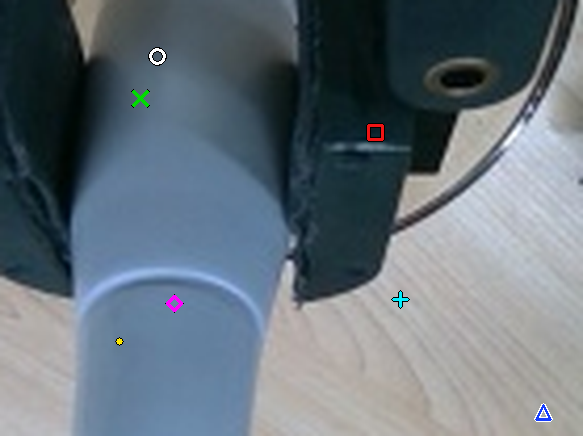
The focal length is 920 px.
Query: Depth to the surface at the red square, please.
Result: 7.6 cm
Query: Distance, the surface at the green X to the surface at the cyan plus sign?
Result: 19.3 cm
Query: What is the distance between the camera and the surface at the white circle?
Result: 9.2 cm
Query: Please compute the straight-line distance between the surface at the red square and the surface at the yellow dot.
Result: 2.8 cm
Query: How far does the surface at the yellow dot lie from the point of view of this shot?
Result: 7.9 cm
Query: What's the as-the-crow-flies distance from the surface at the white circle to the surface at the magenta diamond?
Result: 2.7 cm
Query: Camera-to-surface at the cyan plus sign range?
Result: 27.3 cm
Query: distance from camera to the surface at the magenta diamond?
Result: 8.0 cm
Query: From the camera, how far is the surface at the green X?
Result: 9.0 cm
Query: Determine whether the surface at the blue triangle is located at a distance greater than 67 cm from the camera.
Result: no
